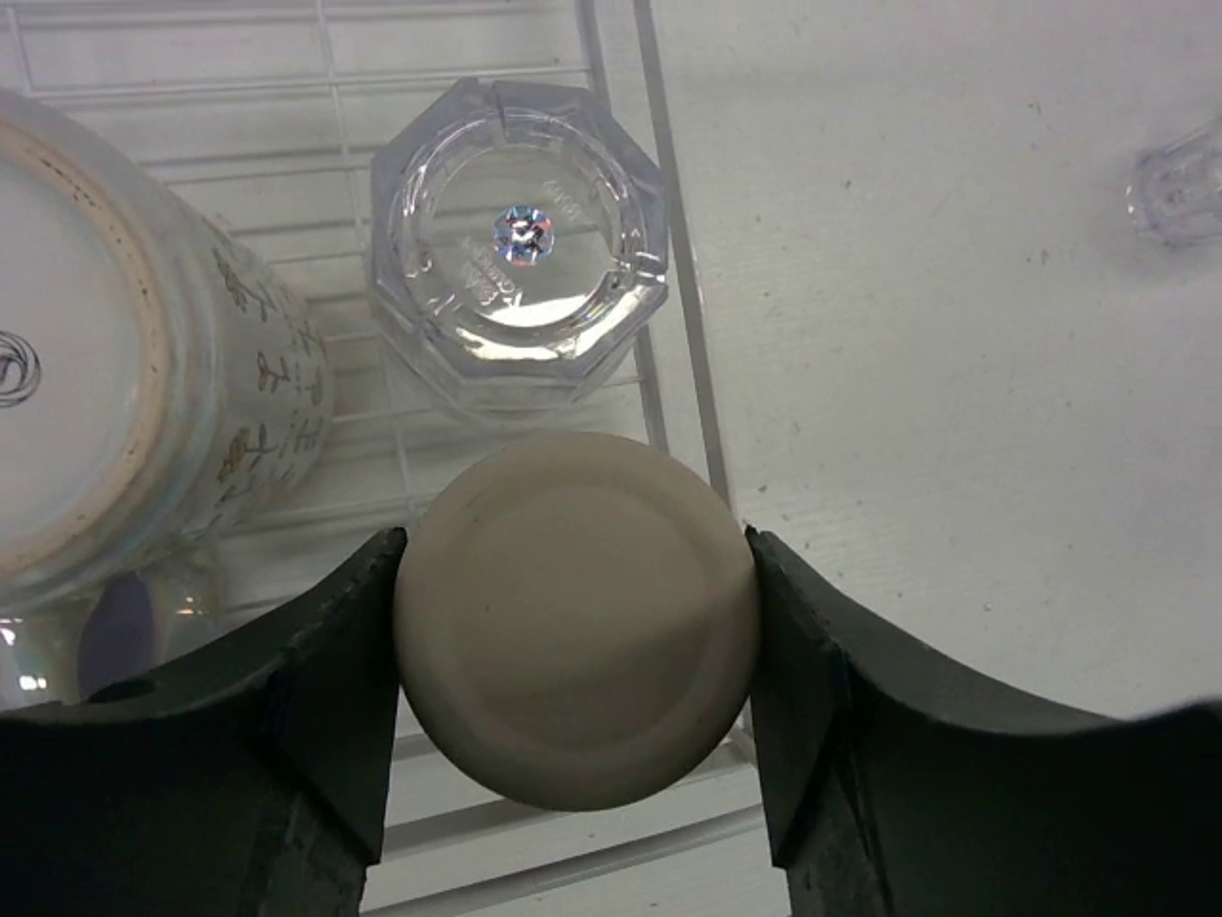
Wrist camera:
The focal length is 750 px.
The tan tumbler @ (573, 650) is roughly 0.059 meters across.
The distance from the camera to the tan tumbler @ (573, 650) is 0.116 meters.
From the white mug @ (115, 383) to the tan tumbler @ (573, 650) it is 0.085 meters.
Measured from the camera, the white mug @ (115, 383) is 0.118 meters away.
